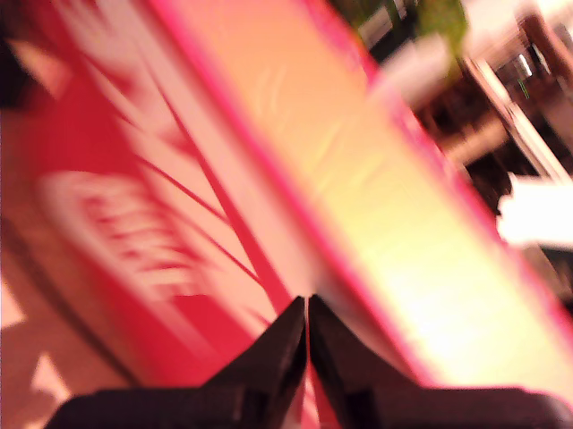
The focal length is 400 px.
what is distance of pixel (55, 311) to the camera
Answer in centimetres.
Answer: 31.9 cm
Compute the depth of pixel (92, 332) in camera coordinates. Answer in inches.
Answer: 13.0 in
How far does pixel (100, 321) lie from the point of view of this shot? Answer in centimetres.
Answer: 33.9 cm
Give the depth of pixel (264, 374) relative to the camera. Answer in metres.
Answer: 0.084 m
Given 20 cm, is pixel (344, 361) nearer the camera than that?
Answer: yes
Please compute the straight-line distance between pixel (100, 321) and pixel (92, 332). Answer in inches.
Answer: 0.4 in
